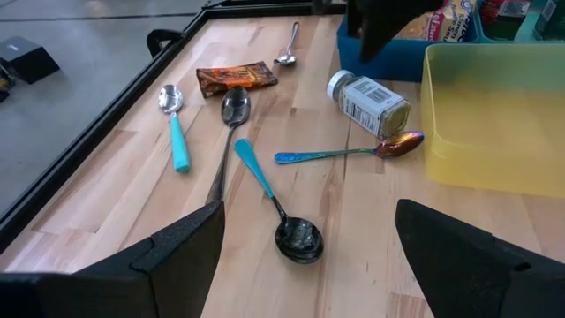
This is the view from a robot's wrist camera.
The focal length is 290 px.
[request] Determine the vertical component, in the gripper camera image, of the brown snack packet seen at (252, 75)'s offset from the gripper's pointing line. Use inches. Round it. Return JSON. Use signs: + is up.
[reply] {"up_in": 1}
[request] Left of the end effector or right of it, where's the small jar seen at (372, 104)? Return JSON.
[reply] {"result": "right"}
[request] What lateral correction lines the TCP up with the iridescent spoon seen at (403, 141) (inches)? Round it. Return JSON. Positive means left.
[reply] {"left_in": -5}
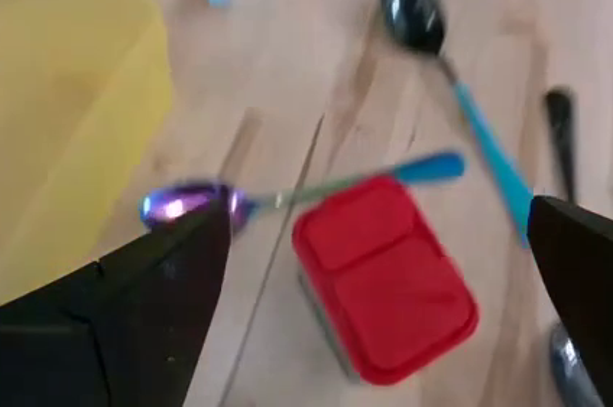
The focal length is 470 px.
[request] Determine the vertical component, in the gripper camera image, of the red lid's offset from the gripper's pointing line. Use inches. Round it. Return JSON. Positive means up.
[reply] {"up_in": -2}
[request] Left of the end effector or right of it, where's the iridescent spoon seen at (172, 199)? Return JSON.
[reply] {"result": "left"}
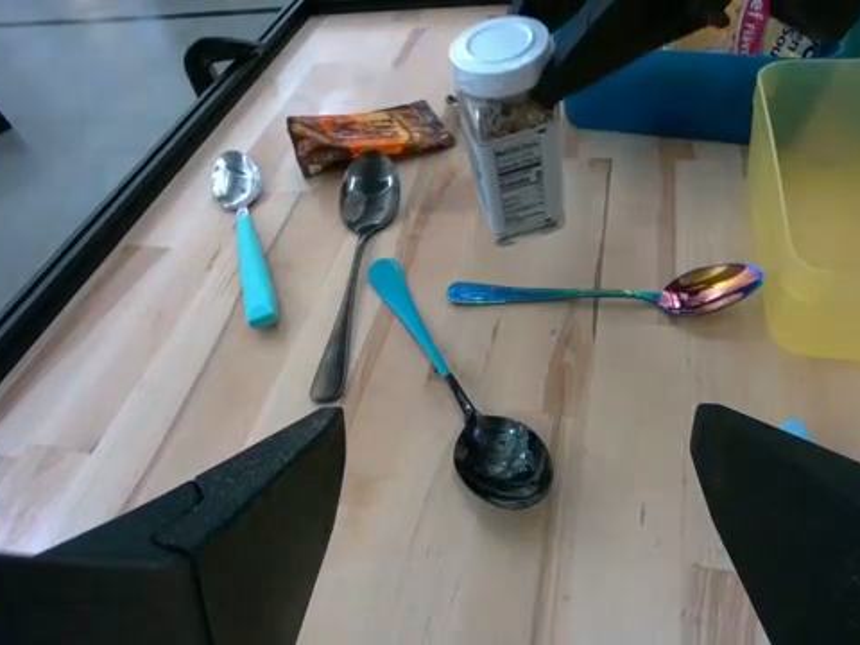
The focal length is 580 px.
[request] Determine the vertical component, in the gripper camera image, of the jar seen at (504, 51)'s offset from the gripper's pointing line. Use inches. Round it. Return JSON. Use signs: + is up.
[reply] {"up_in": 3}
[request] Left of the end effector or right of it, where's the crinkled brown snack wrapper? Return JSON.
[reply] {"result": "left"}
